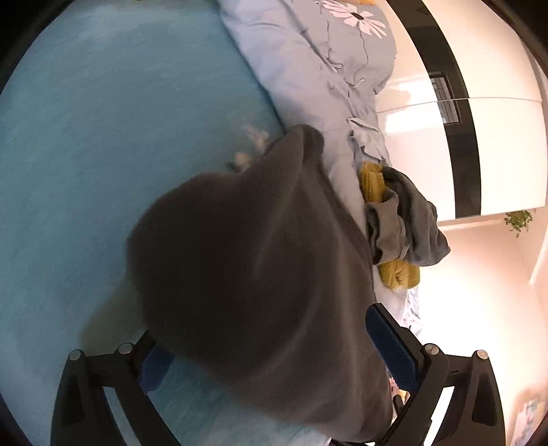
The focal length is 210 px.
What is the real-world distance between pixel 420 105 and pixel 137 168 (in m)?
1.808

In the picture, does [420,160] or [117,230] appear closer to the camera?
[117,230]

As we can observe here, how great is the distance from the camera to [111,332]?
78 millimetres

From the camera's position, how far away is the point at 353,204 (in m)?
0.263

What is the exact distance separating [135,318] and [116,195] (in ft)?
0.226

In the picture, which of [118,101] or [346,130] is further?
[346,130]

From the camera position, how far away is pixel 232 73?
16.1cm

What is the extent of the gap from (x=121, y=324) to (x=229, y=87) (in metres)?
0.205

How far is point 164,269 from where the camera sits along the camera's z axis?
3.56 inches

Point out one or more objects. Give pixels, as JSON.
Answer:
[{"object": "turquoise bedsheet", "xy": [103, 137]}]

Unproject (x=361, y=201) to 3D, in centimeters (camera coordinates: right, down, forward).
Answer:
(12.1, -4.9, 27.7)

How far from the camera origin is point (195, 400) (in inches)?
3.85

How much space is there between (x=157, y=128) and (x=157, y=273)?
9.1 centimetres

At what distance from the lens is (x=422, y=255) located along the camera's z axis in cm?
33.7

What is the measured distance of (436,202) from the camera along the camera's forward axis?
1350 mm

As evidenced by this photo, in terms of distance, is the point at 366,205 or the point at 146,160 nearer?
the point at 146,160

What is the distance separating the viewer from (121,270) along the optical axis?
3.57 inches

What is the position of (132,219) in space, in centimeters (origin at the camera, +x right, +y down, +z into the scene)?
(-8.0, -1.0, 9.9)
